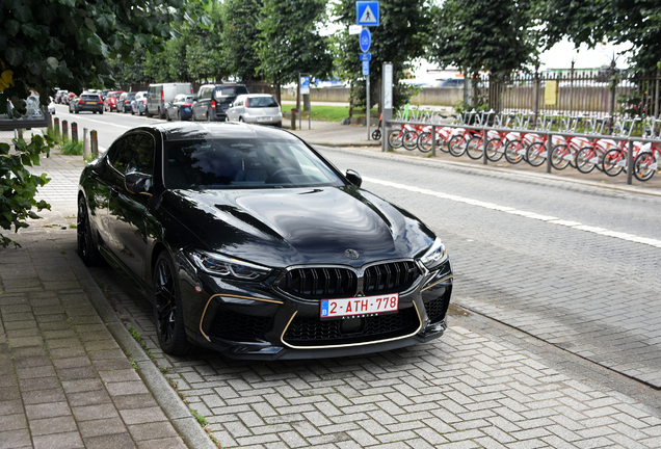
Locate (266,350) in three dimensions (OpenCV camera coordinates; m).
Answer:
(-0.38, 0.75, 4.62)

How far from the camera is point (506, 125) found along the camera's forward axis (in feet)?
74.0

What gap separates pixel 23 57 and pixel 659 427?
15.9 ft

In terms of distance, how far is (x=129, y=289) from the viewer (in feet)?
22.4

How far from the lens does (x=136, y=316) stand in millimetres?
6012

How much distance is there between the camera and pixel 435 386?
4.70m

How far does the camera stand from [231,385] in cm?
465

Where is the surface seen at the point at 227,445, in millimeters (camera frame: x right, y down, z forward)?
(-509, 1088, 3818)

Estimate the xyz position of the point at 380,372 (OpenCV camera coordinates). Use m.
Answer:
(0.32, 0.94, 4.92)

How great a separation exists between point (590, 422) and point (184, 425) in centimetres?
217

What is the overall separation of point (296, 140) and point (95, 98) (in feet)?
162

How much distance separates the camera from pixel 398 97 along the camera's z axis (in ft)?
105

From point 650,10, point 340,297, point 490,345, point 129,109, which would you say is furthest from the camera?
point 129,109

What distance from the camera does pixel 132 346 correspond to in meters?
5.07

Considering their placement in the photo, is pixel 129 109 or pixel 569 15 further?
pixel 129 109

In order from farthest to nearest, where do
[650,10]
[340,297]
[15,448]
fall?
[650,10], [340,297], [15,448]

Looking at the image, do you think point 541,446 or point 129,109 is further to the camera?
point 129,109

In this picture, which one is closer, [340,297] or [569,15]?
[340,297]

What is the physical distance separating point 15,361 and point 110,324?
875mm

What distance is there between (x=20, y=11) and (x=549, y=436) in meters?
4.42

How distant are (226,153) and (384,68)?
18.4 metres

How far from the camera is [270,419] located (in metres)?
4.14

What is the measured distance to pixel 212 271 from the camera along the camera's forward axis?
181 inches
